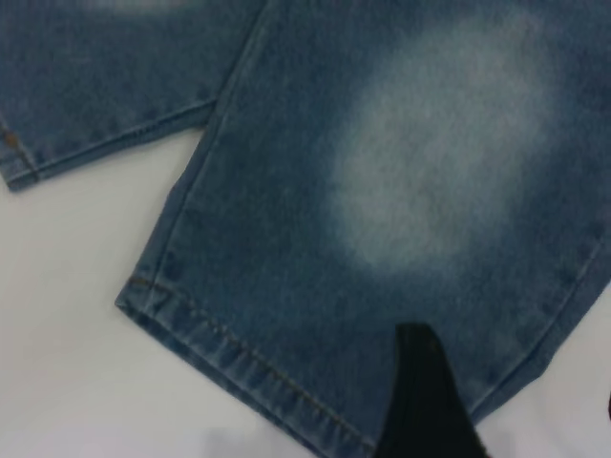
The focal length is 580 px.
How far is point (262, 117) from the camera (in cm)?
31.2
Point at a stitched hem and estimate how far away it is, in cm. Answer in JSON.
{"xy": [200, 339], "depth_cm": 30.2}
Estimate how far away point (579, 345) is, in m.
0.311
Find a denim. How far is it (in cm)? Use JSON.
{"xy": [399, 164], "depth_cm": 30.8}
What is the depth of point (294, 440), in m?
0.300
